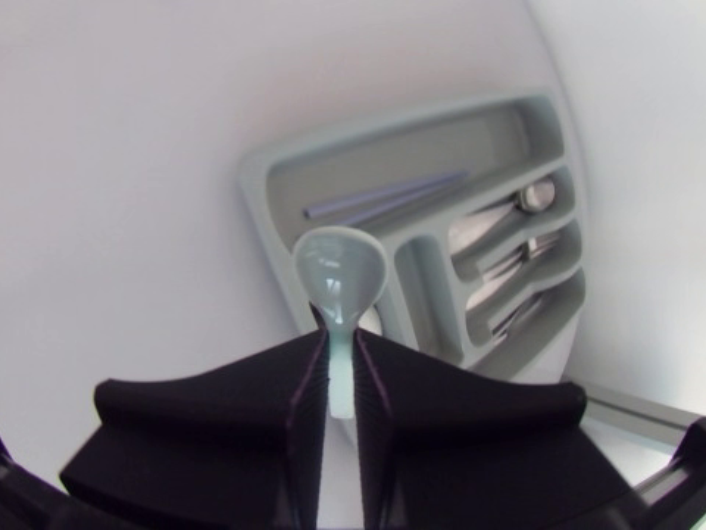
**Question:** Is point [628, 284] farther from the camera than point [289, 102], or is it the other way around? Reply in plain English.
**Answer:** Point [628, 284], by depth.

**Question:** Is point [428, 203] farther from the camera than point [80, 349], or is it the other way around? Reply in plain English.
**Answer:** Point [428, 203], by depth.

**Question:** How far apart, point to point, are point [289, 102] and point [63, 265]? A rough figure will do. Reply in plain English.
**Answer:** ~20 cm

**Question:** Need depth of point [63, 265] from the camera. A rough figure will do. Reply in plain English.
**Answer:** 16 cm, roughly.

**Question:** How far is point [209, 162] from where the picture was taken? A rough figure will do. Reply in plain English.
**Answer:** 21 cm, roughly.

